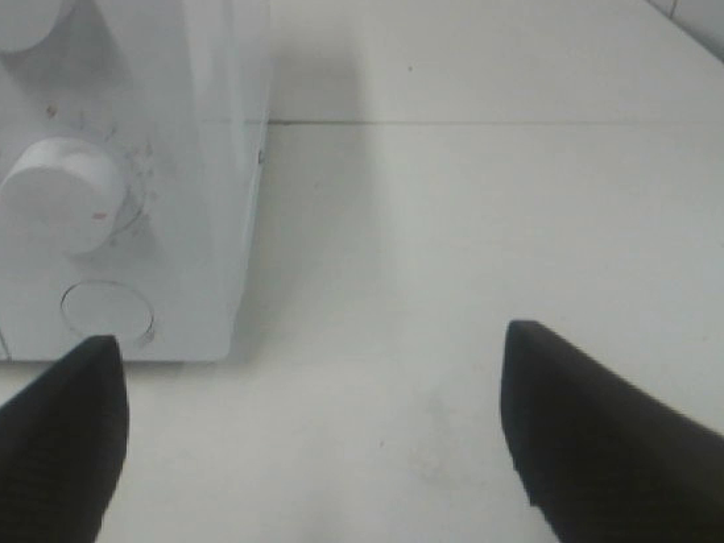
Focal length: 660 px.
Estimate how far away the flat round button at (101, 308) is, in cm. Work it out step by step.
Real size ≈ 3.6 cm
Endpoints: (61, 302), (153, 318)
Apparent size = √((153 − 61)² + (318 − 302)²) = 93 px
Distance = focal length × real size ÷ apparent size = 660 × 3.6 ÷ 93 = 25.5 cm
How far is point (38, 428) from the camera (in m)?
0.09
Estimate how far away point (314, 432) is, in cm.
26.6
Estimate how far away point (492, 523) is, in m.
0.24
